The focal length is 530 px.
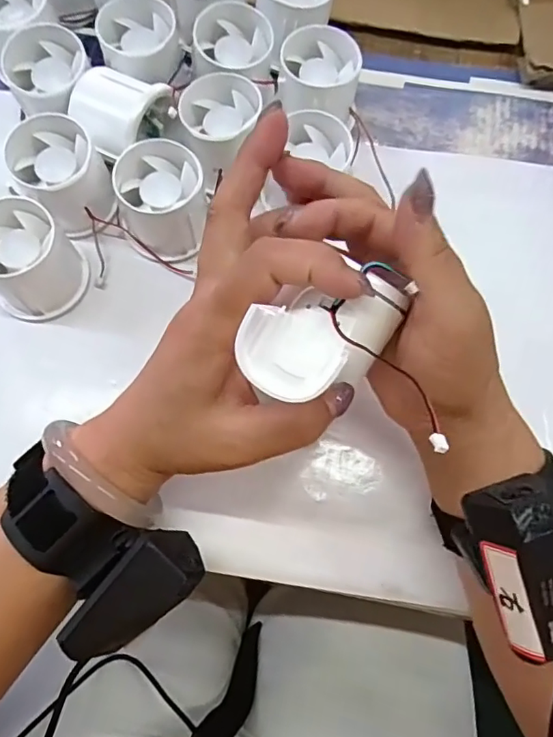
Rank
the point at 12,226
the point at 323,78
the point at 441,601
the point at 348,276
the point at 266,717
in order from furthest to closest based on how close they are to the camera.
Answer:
the point at 266,717, the point at 323,78, the point at 12,226, the point at 441,601, the point at 348,276

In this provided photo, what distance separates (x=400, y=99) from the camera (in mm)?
387

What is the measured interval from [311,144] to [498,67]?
0.175 m

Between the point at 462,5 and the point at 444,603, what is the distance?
16.86 inches

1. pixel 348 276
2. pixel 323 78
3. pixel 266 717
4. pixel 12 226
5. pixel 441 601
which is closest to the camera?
pixel 348 276

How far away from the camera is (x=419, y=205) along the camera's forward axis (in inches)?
7.73

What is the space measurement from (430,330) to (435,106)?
251 mm

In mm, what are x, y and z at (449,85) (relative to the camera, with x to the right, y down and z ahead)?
(127, -207, 390)

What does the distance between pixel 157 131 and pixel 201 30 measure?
7.0 centimetres

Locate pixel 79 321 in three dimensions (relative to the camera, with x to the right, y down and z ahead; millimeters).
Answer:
(-124, -30, 336)

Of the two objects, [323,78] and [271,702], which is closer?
[323,78]

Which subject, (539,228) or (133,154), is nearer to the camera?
(133,154)

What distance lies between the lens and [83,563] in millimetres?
246

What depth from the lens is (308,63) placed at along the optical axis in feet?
1.141

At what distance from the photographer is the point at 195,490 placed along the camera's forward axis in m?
0.303

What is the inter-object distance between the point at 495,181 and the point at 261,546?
0.946ft

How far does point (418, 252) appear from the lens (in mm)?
202

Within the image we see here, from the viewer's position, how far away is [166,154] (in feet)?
1.049

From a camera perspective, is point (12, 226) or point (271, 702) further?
point (271, 702)

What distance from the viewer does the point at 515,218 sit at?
0.363 metres

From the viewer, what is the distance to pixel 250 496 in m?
0.308

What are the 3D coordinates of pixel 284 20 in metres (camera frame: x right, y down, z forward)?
(0.005, -0.229, 0.351)
